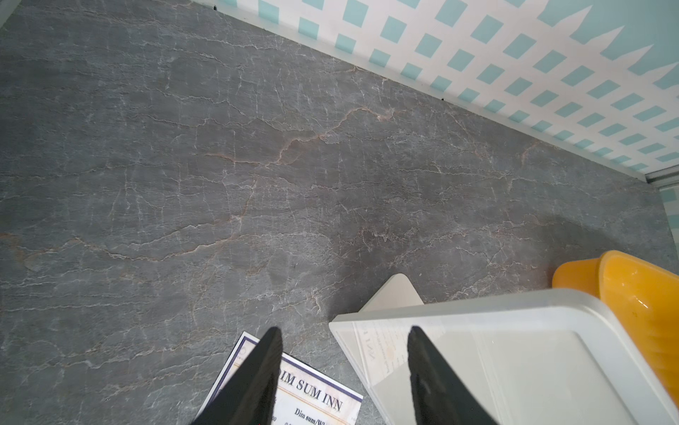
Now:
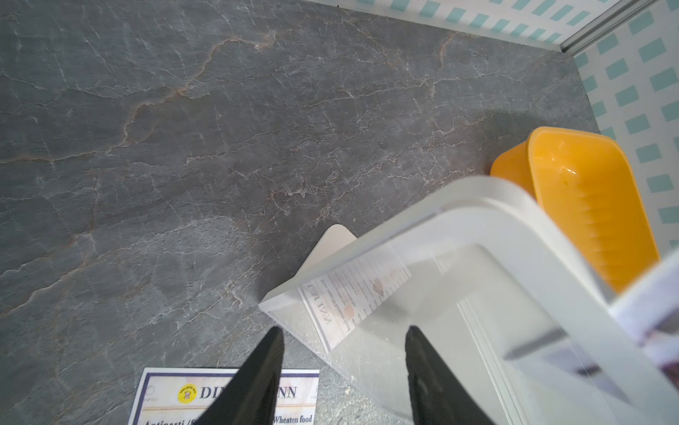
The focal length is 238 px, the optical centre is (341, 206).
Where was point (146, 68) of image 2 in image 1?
[304, 115]
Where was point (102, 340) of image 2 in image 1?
[225, 297]
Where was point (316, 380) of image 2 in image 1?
[359, 405]
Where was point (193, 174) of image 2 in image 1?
[313, 197]
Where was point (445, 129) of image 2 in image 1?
[515, 222]
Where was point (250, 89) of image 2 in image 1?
[366, 146]
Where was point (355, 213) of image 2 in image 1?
[423, 269]
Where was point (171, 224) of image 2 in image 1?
[289, 229]
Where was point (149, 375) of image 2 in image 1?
[244, 338]
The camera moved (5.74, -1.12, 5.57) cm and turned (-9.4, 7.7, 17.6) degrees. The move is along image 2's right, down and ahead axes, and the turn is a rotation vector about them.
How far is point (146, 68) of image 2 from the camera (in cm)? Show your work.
In image 1: (304, 115)
Lens distortion: small, but non-square pixels can throw off triangulation
Estimated depth ≈ 22.4 cm
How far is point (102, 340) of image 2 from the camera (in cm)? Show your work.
In image 1: (225, 297)
Lens distortion: small, but non-square pixels can throw off triangulation
Estimated depth ≈ 17.7 cm
